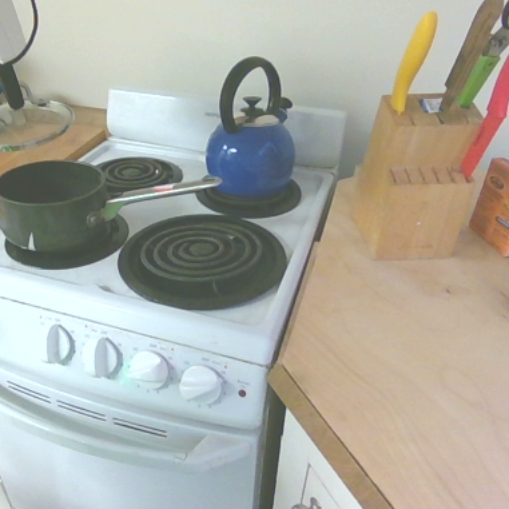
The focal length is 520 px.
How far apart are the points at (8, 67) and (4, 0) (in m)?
0.125
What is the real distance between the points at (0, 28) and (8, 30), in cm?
0.9
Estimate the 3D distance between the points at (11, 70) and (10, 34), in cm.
11.0
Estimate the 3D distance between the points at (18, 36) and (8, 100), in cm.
14.2
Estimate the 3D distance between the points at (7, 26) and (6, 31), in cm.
0.6
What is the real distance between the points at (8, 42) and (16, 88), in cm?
12.8
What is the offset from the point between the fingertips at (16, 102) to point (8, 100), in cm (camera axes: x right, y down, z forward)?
-0.6, 0.3, -1.6
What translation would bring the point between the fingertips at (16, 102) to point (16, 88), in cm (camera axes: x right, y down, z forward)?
0.8, -1.2, -2.1
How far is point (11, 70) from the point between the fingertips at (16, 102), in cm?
5.4
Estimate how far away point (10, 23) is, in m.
0.586
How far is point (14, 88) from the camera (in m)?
0.714
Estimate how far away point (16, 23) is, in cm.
59.0
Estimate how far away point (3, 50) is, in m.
0.595
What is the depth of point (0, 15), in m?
0.577
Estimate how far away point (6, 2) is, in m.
0.576
